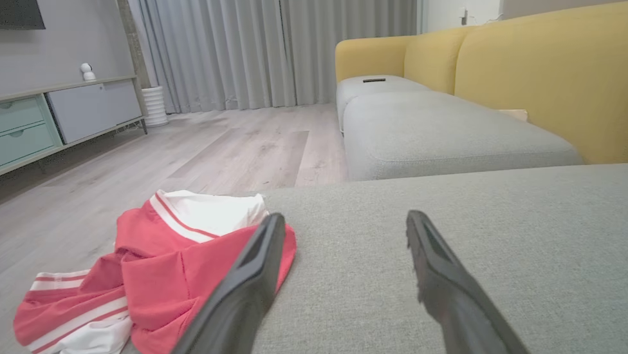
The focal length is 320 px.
[request] depth from camera for pixel [182, 115]
(1) 38.47 meters
(2) 8.35 meters
(3) 3.89 meters
(4) 17.92 meters
[reply] (3)
[request] If you measured from the camera, would pixel [320, 9] or pixel [33, 158] be closer?
(1) pixel [320, 9]
(2) pixel [33, 158]
[reply] (2)
[request] What's farther from the viewpoint: pixel [309, 183] or pixel [566, 68]?
(1) pixel [309, 183]
(2) pixel [566, 68]
[reply] (1)
[request] Estimate depth: pixel [613, 276].
(1) 0.25 meters
(2) 0.13 meters
[reply] (1)
[request] Estimate how far from the lens pixel [466, 235] is.
(1) 0.60 meters
(2) 0.19 meters
(3) 0.34 meters
[reply] (3)
[request] What is the Euclidean distance between pixel [320, 9] and pixel [613, 276]?
(1) 3.91 meters
(2) 2.29 meters
(3) 6.70 meters
[reply] (1)
[request] Between pixel [182, 115] and pixel [309, 183], how far is it?
(1) 1.37 meters
(2) 0.66 meters
(3) 6.01 meters
(4) 2.87 meters
[reply] (4)
